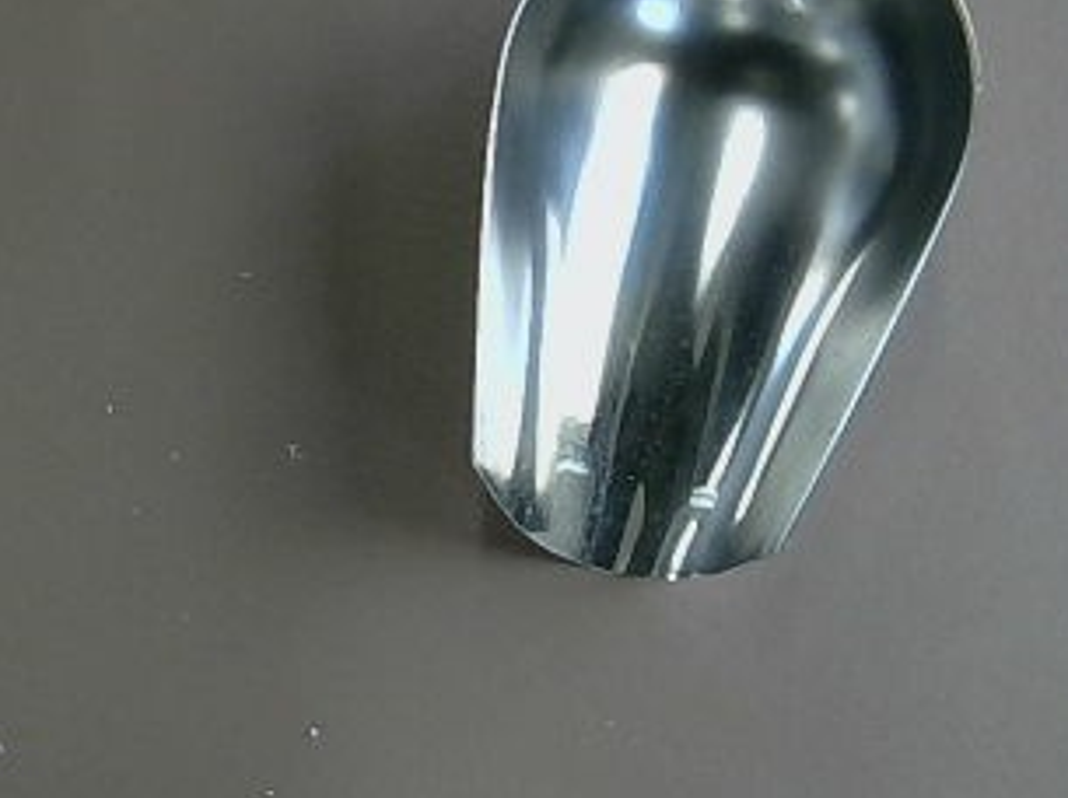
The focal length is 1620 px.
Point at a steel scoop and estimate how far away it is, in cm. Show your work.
Position in the image: (740, 68)
Endpoints: (503, 74), (959, 150)
Span in the image = √((959 - 503)² + (150 - 74)²) = 462 px
Actual span ≈ 9.3 cm
Distance from the camera = focal length · actual span / span in the image = 1620 · 9.3 / 462 = 32.6 cm
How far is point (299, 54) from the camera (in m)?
0.374
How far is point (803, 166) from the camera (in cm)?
34.5
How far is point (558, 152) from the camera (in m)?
0.341
